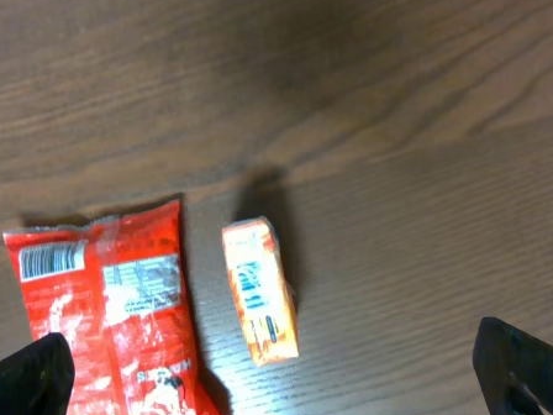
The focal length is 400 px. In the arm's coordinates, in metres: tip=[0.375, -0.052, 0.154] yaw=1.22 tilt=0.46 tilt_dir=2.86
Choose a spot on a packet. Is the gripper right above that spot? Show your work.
Packet: at (257, 282)
Going straight down, the gripper lands at: (271, 288)
Error right in the picture ≈ -0.007 m
Error up in the picture ≈ 0.003 m
Picture right, in the arm's axes = (cos(yaw), sin(yaw)) = (cos(1.22), sin(1.22)) = (0.344, 0.939)
Picture up, in the arm's axes = (-sin(yaw), cos(yaw)) = (-0.939, 0.344)
Move = error right * picture right + error up * picture up = -0.007 * (0.344, 0.939) + 0.003 * (-0.939, 0.344) = (-0.005, -0.006) m
Goal = tip + move = (0.375, -0.052) + (-0.005, -0.006) = (0.370, -0.058) m
Distance to move = sqrt((-0.005)^2 + (-0.006)^2) = 0.008 m
Lined up (within 0.02 m)? 0.008 < 0.02, so yes
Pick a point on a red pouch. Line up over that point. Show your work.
Red pouch: at (98, 271)
Going straight down, the gripper lands at: (271, 288)
Error right in the picture ≈ -0.101 m
Error up in the picture ≈ 0.006 m
Picture right, in the arm's axes = (cos(yaw), sin(yaw)) = (cos(1.22), sin(1.22)) = (0.344, 0.939)
Picture up, in the arm's axes = (-sin(yaw), cos(yaw)) = (-0.939, 0.344)
Move = error right * picture right + error up * picture up = -0.101 * (0.344, 0.939) + 0.006 * (-0.939, 0.344) = (-0.040, -0.093) m
Goal = tip + move = (0.375, -0.052) + (-0.040, -0.093) = (0.335, -0.145) m
Distance to move = sqrt((-0.040)^2 + (-0.093)^2) = 0.101 m
Already lined up (within 0.02 m)? 0.101 >= 0.02, so no
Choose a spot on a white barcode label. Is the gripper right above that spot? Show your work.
White barcode label: at (48, 259)
Going straight down, the gripper lands at: (271, 288)
Error right in the picture ≈ -0.132 m
Error up in the picture ≈ 0.011 m
Picture right, in the arm's axes = (cos(yaw), sin(yaw)) = (cos(1.22), sin(1.22)) = (0.344, 0.939)
Picture up, in the arm's axes = (-sin(yaw), cos(yaw)) = (-0.939, 0.344)
Move = error right * picture right + error up * picture up = -0.132 * (0.344, 0.939) + 0.011 * (-0.939, 0.344) = (-0.056, -0.120) m
Goal = tip + move = (0.375, -0.052) + (-0.056, -0.120) = (0.319, -0.172) m
Distance to move = sqrt((-0.056)^2 + (-0.120)^2) = 0.132 m
Lined up (within 0.02 m)? 0.132 >= 0.02, so no
